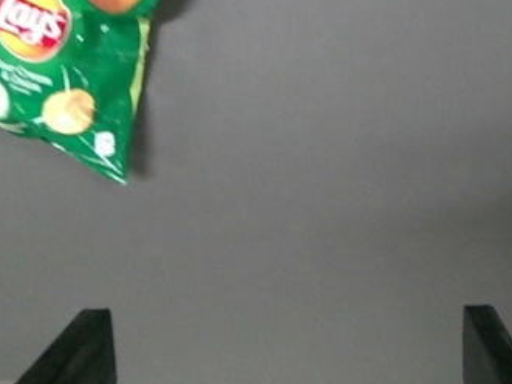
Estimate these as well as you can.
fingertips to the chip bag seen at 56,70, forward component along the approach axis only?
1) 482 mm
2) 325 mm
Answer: 2
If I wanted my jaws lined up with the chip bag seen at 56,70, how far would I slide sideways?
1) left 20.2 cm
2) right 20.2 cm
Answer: 1
